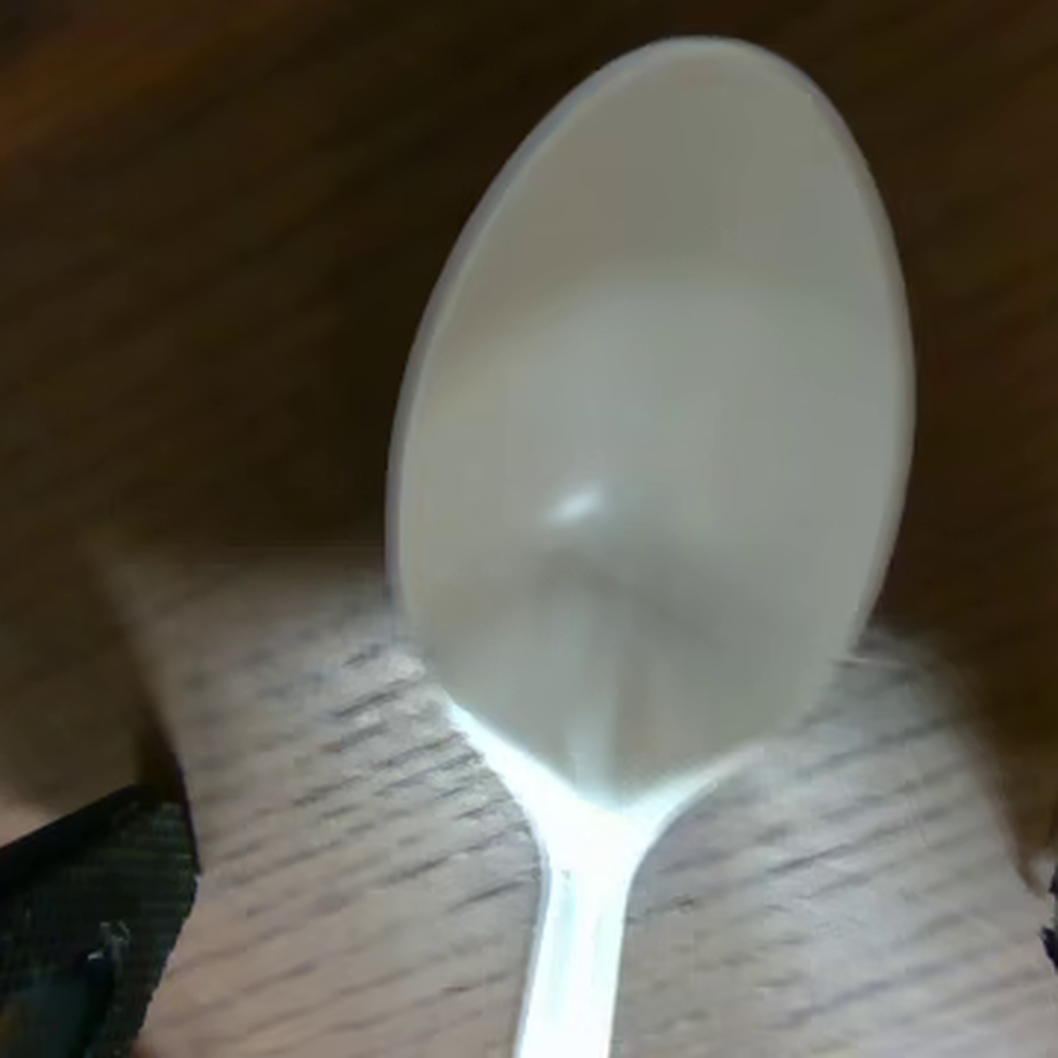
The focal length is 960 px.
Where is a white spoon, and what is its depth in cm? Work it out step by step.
Location: (653, 430)
Endpoints: (395, 548), (889, 548)
Size in pixels = 889 - 395 = 494 px
True size ≈ 4.4 cm
Depth = focal length × true size / size in pixels = 960 × 4.4 / 494 = 8.6 cm
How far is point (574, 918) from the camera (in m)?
0.102
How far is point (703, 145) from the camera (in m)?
0.072
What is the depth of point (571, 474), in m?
0.082
